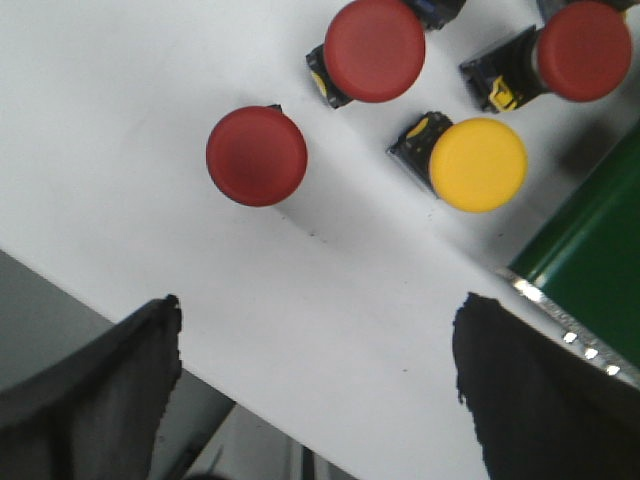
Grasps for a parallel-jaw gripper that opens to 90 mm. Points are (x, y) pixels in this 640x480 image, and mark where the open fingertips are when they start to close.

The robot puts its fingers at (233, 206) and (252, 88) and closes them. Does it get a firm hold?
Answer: Yes

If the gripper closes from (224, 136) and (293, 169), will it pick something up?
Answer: No

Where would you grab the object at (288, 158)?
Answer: [[193, 120], [321, 184]]

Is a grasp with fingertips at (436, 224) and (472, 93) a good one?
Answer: Yes

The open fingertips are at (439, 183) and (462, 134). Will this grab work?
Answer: No

